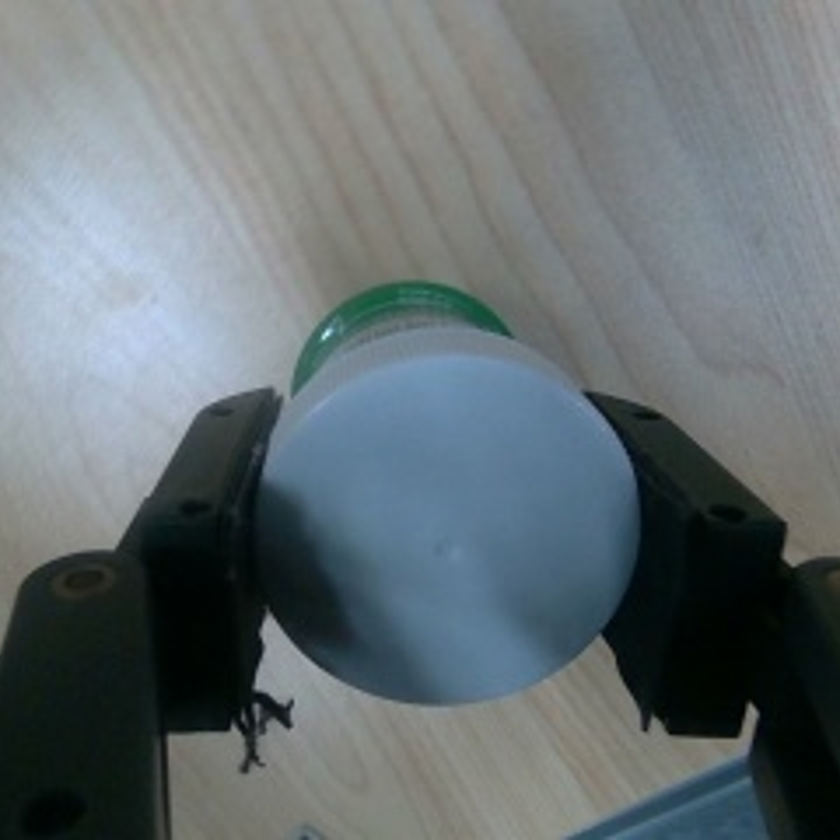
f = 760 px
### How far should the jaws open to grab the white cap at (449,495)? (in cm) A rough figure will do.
About 4cm.

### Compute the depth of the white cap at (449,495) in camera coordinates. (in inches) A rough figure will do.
About 3in.

